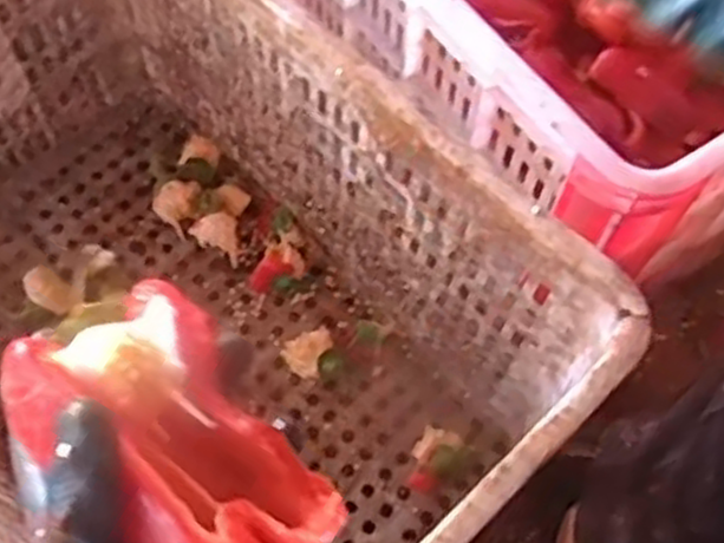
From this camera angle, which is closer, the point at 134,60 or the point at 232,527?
the point at 232,527

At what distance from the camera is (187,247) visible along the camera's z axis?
0.791 meters

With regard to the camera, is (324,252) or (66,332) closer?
(66,332)

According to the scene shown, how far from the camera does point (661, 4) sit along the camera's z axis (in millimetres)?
349

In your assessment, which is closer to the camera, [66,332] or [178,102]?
[66,332]

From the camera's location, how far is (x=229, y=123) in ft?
2.502

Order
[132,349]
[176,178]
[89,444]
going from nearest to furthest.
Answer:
[89,444], [132,349], [176,178]

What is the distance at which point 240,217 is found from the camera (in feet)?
2.610

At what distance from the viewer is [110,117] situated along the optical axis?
0.843 metres

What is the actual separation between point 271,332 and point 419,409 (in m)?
0.141

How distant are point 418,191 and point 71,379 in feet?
1.032

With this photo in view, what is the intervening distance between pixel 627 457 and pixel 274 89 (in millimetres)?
361

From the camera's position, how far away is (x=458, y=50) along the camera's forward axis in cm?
58.4

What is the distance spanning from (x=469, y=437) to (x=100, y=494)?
0.473 meters

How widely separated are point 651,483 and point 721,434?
0.074 metres

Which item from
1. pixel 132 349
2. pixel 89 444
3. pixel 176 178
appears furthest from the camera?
pixel 176 178

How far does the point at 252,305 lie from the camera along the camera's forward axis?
767 millimetres

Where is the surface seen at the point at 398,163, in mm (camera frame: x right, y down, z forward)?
(22, -70, 578)

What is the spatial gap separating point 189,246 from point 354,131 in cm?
25.6

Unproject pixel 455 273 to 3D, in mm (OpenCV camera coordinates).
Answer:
(62, 1, 621)

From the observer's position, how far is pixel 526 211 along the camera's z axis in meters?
0.512

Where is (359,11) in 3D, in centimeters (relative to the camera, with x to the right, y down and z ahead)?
(-0.4, -20.6, 70.3)

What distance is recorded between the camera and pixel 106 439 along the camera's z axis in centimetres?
30.1
